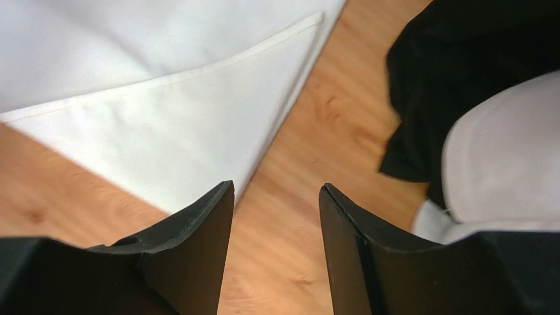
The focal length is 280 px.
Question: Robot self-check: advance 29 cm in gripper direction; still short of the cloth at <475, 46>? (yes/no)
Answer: no

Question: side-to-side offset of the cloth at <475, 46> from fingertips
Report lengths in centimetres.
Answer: right 18 cm

